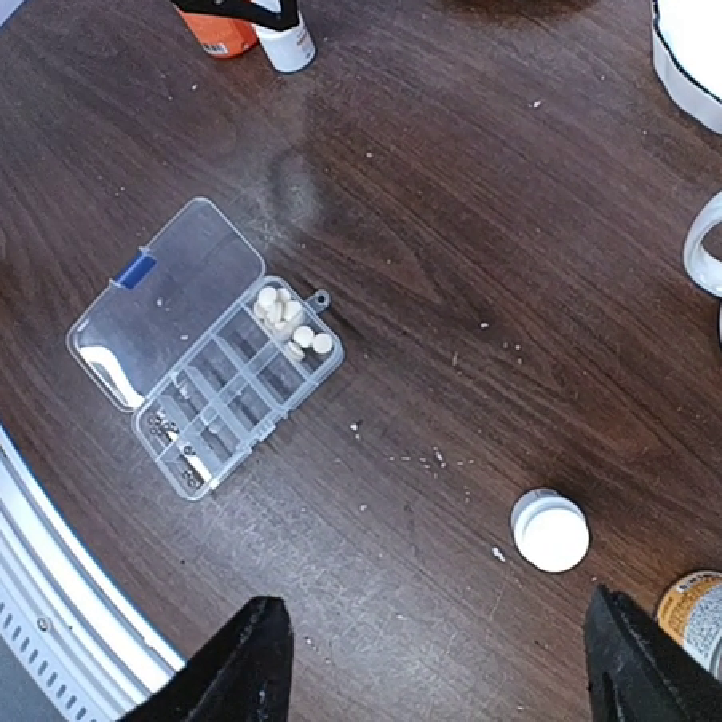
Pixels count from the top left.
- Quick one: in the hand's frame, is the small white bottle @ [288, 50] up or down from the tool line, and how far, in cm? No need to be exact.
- 13 centimeters up
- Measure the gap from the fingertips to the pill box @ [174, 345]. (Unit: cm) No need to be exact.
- approx. 27 centimeters
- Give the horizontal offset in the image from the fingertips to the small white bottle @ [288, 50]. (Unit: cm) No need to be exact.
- 10 centimeters to the left
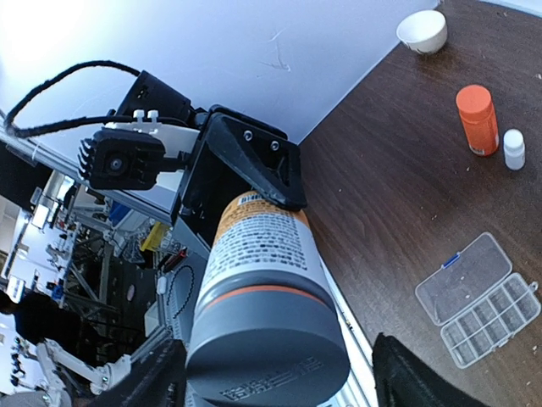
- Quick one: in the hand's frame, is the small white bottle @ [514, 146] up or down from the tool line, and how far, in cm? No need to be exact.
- 4 centimeters up
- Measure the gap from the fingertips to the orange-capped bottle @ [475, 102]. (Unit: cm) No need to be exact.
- approx. 38 centimeters
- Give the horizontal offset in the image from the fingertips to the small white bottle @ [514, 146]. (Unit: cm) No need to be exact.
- 32 centimeters to the right
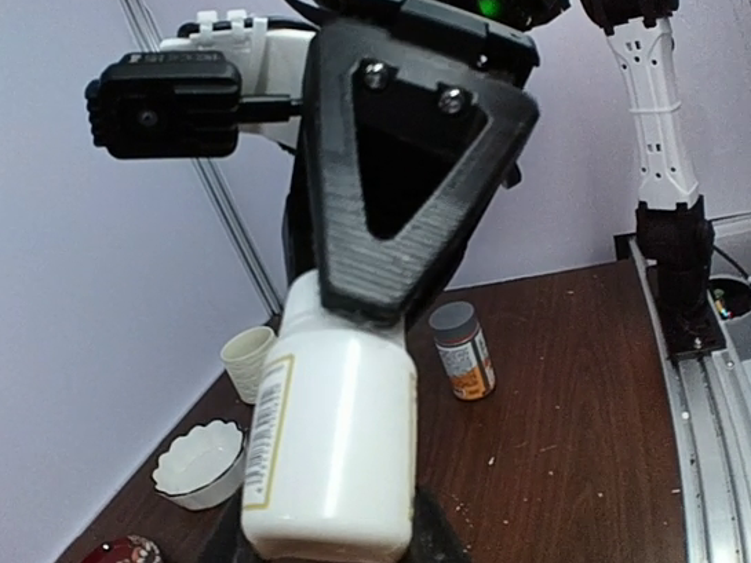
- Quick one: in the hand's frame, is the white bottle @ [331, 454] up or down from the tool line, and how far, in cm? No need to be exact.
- 3 centimeters up
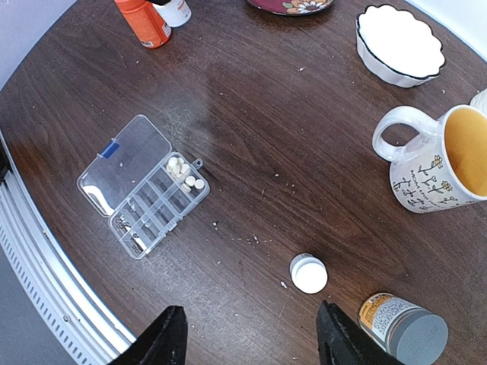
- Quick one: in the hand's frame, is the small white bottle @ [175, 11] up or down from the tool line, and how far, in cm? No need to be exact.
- 17 centimeters up
